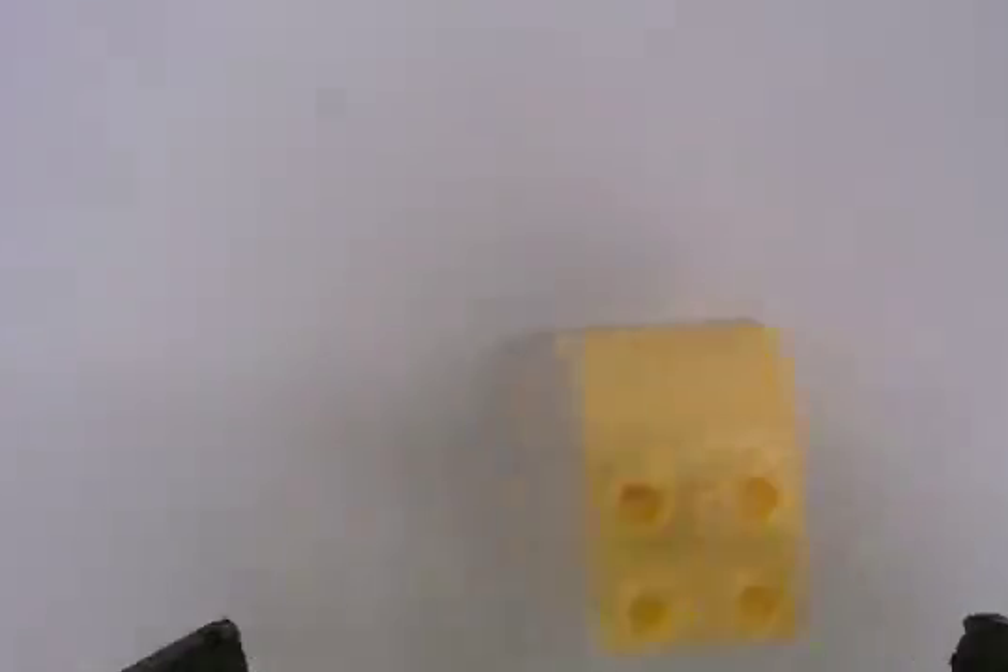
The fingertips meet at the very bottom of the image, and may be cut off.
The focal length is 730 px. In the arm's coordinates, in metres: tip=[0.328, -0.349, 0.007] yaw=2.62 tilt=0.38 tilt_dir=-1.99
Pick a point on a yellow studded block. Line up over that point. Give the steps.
Yellow studded block: pixel (692, 498)
Spot straight below the gripper: (609, 614)
Error right in the image ≈ 0.012 m
Error up in the image ≈ 0.017 m
Image right, in the arm's axes = (cos(yaw), sin(yaw)) = (cos(2.62), sin(2.62)) = (-0.867, 0.498)
Image up, in the arm's axes = (-sin(yaw), cos(yaw)) = (-0.498, -0.867)
Move = error right * image right + error up * image up = 0.012 * (-0.867, 0.498) + 0.017 * (-0.498, -0.867) = (-0.019, -0.009) m
New position = tip + move = (0.328, -0.349) + (-0.019, -0.009) = (0.309, -0.358) m
Length of the move = sqrt((-0.019)^2 + (-0.009)^2) = 0.021 m
Already lined up (within 0.02 m)? 0.021 >= 0.02, so no
